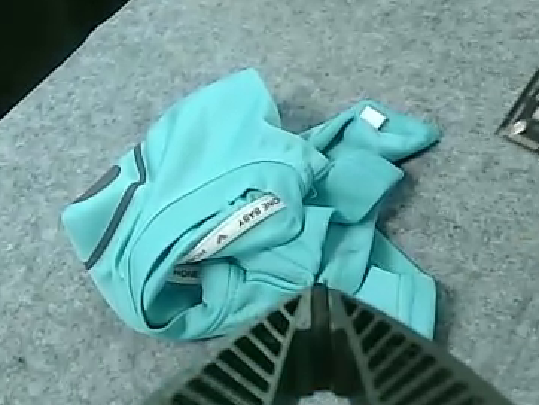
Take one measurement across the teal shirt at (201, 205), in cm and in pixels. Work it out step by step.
True size ≈ 16.1 cm
Opposite edges: (67, 205), (381, 205)
Size in pixels = 381 − 67 = 314 px
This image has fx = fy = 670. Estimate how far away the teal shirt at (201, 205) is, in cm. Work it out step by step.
Depth = focal length × true size ÷ size in pixels = 670 × 16.1 ÷ 314 = 34.4 cm
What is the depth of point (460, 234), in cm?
35.1
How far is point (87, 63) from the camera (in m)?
0.48
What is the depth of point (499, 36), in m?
0.42
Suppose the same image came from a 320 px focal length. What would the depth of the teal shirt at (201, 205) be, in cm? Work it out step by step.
Depth = focal length × true size ÷ size in pixels = 320 × 16.1 ÷ 314 = 16.4 cm
